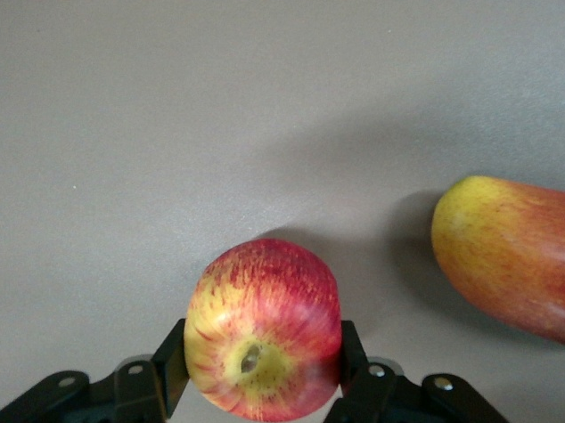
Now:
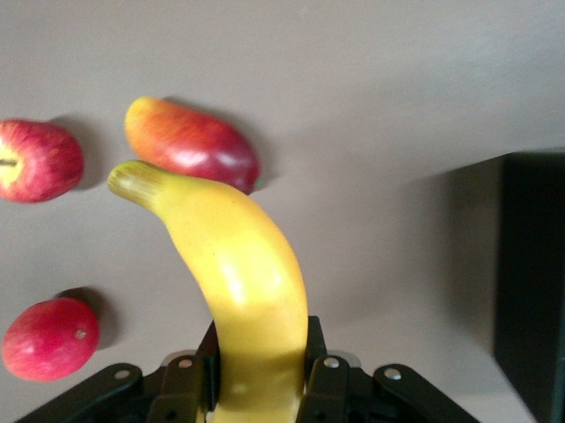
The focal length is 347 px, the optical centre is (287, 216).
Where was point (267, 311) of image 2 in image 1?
out of view
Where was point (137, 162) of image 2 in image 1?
moved
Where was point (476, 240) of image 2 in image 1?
out of view
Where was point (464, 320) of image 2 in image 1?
out of view
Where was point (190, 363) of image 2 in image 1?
on the gripper
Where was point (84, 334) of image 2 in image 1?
out of view
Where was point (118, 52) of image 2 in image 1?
[383, 108]
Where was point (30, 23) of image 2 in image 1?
[243, 81]
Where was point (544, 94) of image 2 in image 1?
out of view
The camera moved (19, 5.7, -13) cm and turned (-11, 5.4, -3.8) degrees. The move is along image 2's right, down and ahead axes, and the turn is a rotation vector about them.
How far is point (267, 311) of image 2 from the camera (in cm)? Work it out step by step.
In image 1: out of view, so can't triangulate
Depth ≈ 12.3 cm
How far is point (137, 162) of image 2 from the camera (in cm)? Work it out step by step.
In image 1: it moved, so can't triangulate
Depth ≈ 14.6 cm
